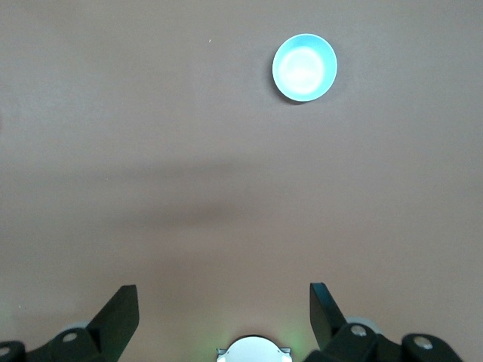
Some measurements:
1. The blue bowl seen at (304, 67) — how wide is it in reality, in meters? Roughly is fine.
Around 0.12 m.
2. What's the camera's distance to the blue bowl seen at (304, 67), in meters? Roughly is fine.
Around 0.58 m.
